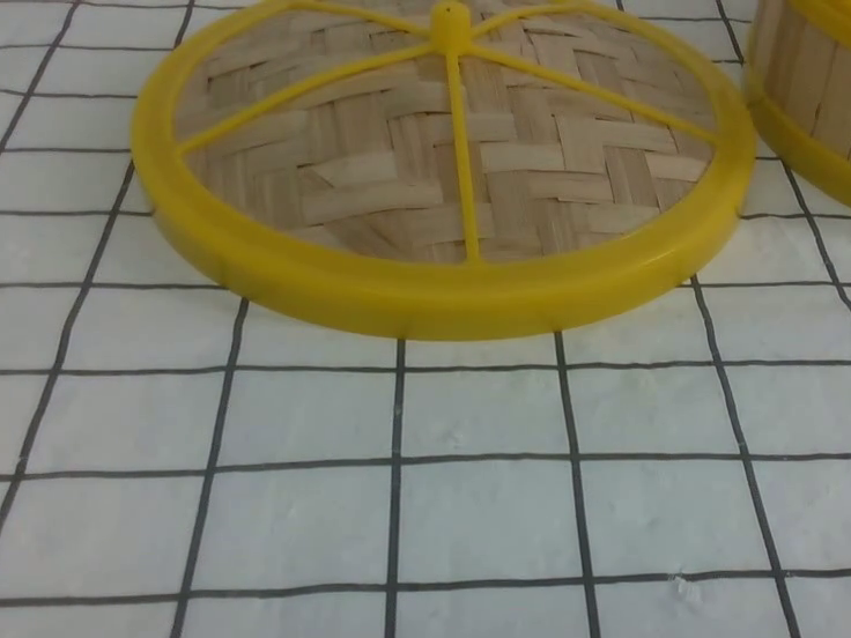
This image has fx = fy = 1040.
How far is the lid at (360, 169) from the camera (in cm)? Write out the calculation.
Actual span ≈ 20.4 cm
Opposite edges: (140, 169), (752, 169)
Span in pixels = 752 - 140 = 612 px
Depth = focal length · actual span / span in pixels = 1040 · 20.4 / 612 = 34.7 cm
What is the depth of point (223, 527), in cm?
26.1
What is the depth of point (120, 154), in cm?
37.4
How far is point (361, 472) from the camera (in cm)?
27.7
